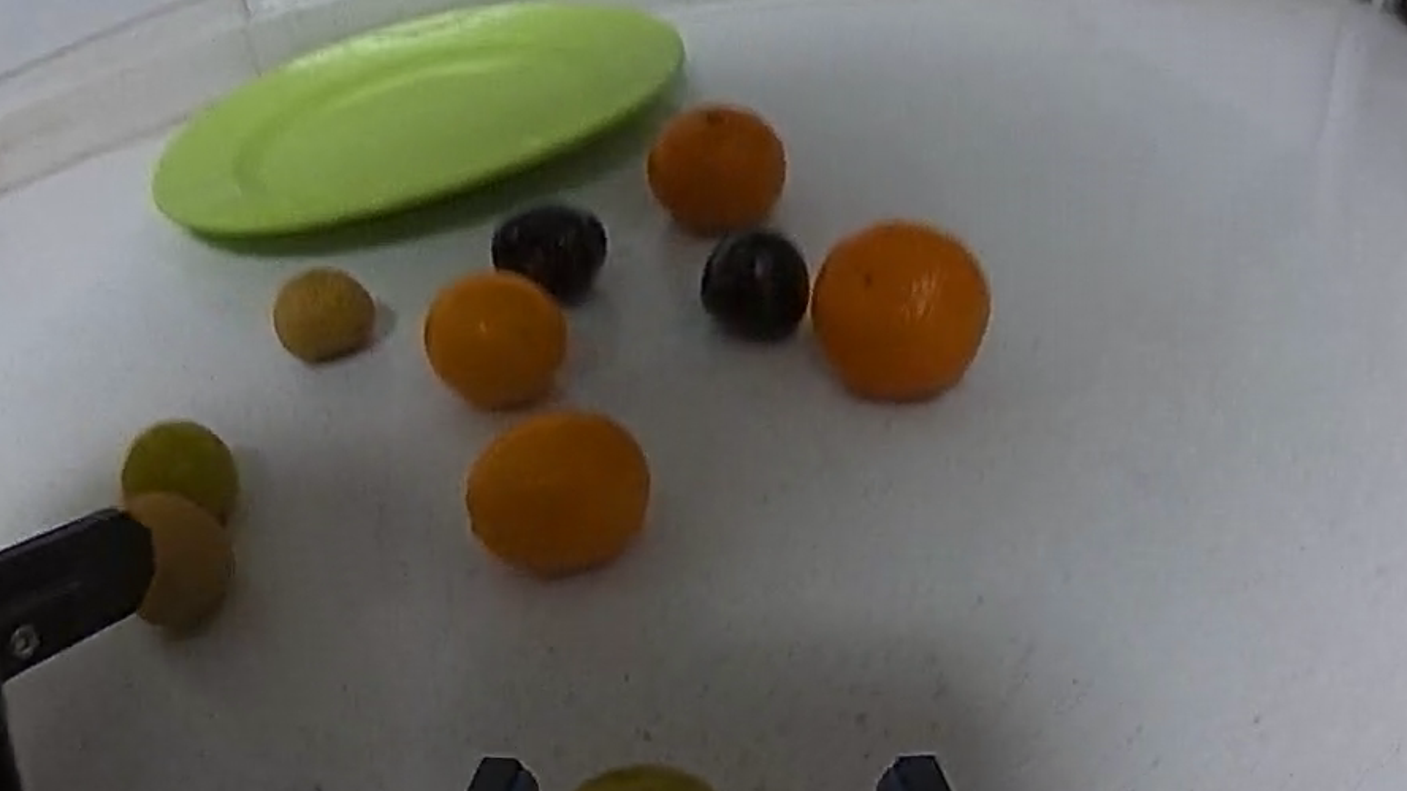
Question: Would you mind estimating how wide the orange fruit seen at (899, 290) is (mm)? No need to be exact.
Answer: 39 millimetres

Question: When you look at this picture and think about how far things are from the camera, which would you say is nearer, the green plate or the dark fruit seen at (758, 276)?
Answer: the dark fruit

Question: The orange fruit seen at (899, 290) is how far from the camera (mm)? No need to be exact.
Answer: 200 millimetres

